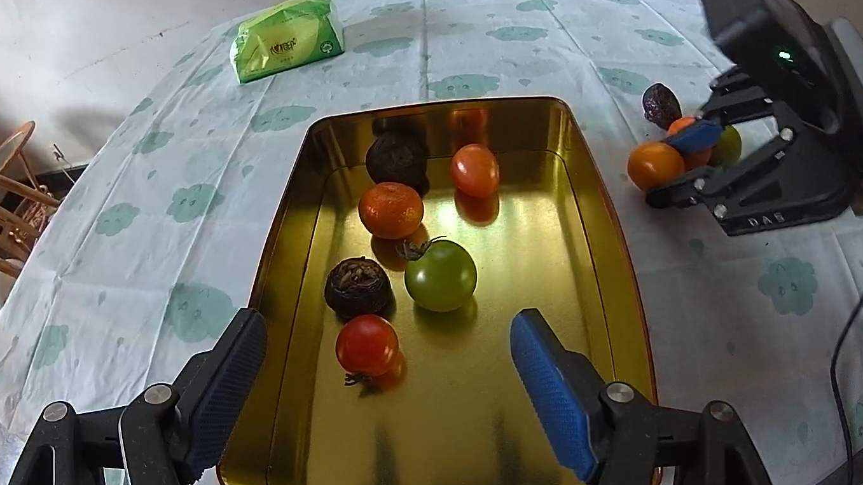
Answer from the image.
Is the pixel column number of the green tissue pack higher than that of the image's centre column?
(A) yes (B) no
B
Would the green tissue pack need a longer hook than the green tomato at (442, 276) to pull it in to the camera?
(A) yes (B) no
A
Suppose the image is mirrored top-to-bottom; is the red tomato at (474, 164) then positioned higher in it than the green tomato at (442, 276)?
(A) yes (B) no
B
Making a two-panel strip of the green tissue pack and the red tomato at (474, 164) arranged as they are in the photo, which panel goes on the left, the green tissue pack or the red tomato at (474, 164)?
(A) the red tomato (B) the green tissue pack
B
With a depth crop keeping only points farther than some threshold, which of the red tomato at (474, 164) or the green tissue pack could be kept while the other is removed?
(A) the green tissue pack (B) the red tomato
A
